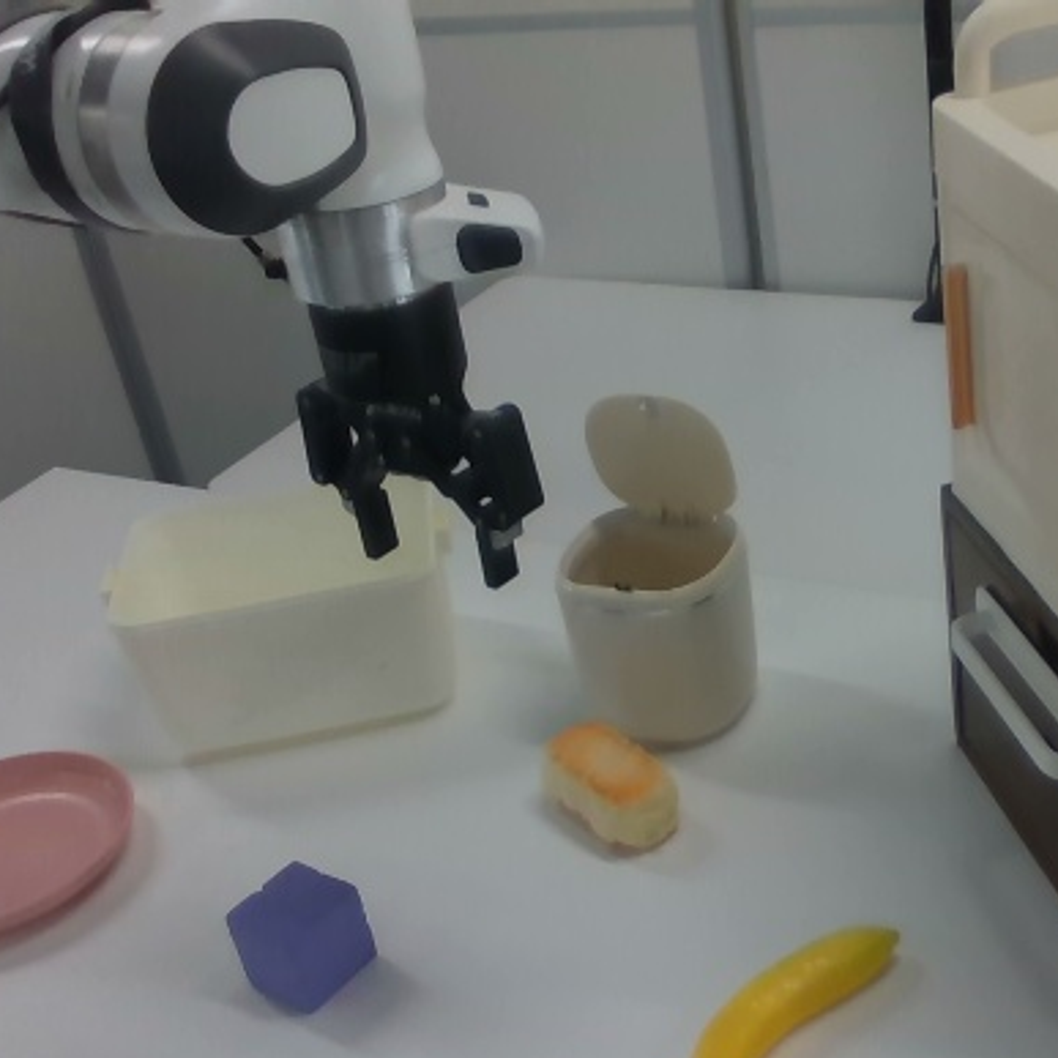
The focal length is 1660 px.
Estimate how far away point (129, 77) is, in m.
0.692
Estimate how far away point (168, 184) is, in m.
0.701
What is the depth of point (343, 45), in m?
0.750
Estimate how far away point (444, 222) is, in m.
0.810
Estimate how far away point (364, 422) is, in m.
0.896
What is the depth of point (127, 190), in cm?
71.6
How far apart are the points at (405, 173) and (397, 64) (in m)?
0.050
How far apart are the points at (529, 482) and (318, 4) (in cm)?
25.3
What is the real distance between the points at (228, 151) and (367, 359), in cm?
15.4
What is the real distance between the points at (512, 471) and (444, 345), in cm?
7.2
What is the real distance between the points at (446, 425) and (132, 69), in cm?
23.5
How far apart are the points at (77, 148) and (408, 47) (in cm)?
16.2
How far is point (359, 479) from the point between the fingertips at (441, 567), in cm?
6.7
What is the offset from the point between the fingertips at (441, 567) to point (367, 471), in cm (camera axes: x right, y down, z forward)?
-3.7, -5.1, -2.6
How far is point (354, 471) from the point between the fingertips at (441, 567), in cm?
7.2
